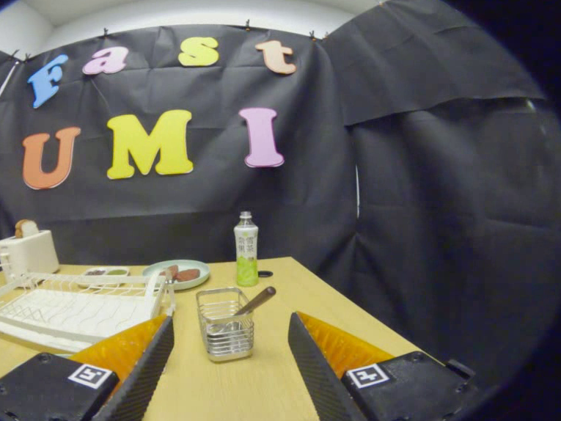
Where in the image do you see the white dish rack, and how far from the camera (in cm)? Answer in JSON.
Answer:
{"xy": [72, 306], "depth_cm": 30.2}

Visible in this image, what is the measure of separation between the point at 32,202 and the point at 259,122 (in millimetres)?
1090

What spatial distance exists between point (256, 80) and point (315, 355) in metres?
1.104

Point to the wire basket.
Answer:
(226, 326)

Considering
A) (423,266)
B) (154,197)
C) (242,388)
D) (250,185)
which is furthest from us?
(250,185)

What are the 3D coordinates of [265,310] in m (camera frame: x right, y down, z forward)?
(-0.024, 0.233, 0.443)

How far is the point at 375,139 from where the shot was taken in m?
0.891

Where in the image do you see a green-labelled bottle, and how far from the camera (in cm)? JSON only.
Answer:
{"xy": [246, 249], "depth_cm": 56.6}

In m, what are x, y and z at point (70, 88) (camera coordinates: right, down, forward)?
(-0.895, -0.689, 0.594)

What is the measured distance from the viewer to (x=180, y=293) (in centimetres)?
49.6

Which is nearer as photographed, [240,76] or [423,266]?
[423,266]

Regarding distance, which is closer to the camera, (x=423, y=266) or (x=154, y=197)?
(x=423, y=266)

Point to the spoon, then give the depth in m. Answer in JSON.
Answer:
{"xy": [254, 301], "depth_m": 0.285}

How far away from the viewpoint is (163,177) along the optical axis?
810 millimetres

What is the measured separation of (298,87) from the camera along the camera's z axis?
0.947 metres

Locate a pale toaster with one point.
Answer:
(28, 251)

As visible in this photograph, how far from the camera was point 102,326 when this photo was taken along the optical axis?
0.270m

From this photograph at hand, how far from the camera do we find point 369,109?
85.8 centimetres

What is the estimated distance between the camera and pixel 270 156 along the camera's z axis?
945 millimetres

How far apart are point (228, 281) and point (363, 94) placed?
3.254 ft

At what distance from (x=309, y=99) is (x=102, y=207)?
1.047m

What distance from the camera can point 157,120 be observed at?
0.783 m

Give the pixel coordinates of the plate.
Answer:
(202, 274)
